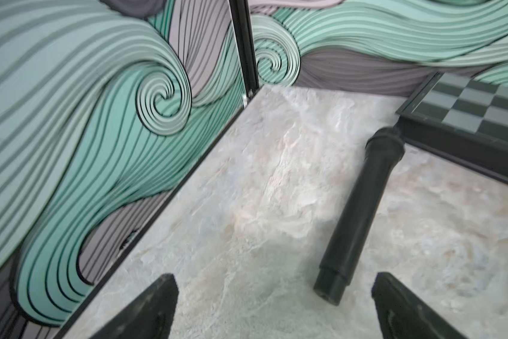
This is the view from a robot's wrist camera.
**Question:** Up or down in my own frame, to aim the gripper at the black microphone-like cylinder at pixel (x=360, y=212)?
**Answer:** down

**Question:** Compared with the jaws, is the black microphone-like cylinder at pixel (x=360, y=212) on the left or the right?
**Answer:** right

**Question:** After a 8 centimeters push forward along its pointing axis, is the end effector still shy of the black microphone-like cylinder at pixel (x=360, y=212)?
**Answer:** yes

